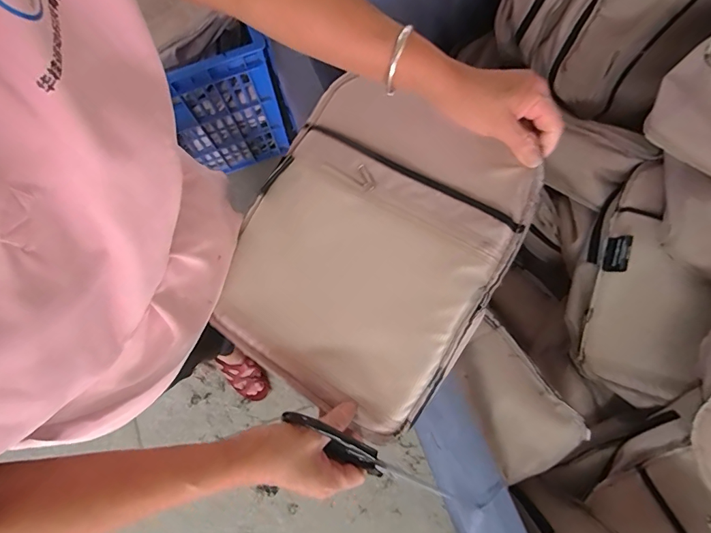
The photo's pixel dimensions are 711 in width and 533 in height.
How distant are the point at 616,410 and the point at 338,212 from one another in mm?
553

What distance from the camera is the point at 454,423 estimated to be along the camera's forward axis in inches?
20.54

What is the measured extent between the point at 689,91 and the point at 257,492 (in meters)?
1.246

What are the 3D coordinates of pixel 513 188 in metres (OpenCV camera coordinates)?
(0.159, -0.079, 0.436)

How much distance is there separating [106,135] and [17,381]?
0.146m

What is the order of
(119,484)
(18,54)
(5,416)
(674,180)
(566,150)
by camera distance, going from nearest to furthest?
(18,54)
(5,416)
(119,484)
(674,180)
(566,150)

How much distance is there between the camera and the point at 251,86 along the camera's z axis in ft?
3.405

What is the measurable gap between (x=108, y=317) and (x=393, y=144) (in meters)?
0.346

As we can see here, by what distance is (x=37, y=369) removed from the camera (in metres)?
0.231

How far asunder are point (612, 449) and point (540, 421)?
214 mm

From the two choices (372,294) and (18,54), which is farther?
(372,294)

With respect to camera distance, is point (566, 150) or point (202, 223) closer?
point (202, 223)

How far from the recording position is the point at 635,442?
619 millimetres

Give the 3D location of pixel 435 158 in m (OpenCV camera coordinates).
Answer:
(0.087, -0.120, 0.471)

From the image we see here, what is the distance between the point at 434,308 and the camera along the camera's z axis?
427 millimetres

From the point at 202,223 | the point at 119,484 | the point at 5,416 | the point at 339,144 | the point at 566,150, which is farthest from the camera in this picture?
the point at 566,150

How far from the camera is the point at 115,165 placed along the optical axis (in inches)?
9.74

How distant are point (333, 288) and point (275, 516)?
95.5 cm

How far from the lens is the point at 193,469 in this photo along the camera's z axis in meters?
0.357

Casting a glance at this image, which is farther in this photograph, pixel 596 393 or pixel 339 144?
pixel 596 393

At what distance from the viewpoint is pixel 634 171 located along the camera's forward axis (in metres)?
0.687

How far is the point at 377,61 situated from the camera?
39.8cm

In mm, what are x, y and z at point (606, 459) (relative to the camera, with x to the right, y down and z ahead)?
(371, 287, 646)
